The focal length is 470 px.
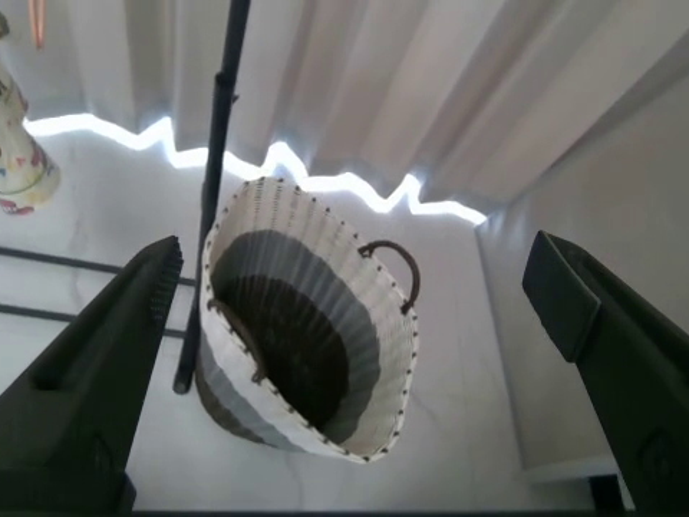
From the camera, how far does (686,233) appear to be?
3.347ft

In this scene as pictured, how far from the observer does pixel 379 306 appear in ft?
3.06

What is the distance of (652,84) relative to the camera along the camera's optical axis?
1.10 meters

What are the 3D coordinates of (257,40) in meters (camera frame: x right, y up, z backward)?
(-0.184, 0.459, -0.966)

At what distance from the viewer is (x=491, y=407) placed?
4.300 feet

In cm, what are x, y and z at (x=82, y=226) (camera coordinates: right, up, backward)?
(-67.4, 8.4, -115.7)

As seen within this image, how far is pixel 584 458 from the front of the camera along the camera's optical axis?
109.4 cm

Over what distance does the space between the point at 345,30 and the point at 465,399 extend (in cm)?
97.9

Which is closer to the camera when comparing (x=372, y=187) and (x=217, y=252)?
(x=217, y=252)

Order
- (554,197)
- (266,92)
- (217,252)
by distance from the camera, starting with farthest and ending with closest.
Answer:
(554,197) → (266,92) → (217,252)

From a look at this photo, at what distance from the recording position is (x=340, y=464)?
1105 mm

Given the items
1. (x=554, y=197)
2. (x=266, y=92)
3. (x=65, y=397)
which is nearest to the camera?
(x=65, y=397)

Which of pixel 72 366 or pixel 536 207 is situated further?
pixel 536 207

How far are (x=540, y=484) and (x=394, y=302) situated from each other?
2.511 ft

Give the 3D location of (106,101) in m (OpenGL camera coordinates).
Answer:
(-0.610, 0.404, -1.155)

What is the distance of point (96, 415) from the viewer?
12.5cm

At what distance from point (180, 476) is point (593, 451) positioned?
36.64 inches

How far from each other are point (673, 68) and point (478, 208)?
62.0cm

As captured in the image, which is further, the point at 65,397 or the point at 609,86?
the point at 609,86

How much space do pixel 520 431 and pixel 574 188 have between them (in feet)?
2.23

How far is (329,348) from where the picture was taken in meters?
1.10

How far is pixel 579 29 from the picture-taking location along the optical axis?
3.196 ft

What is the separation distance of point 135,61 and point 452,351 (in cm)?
111.7
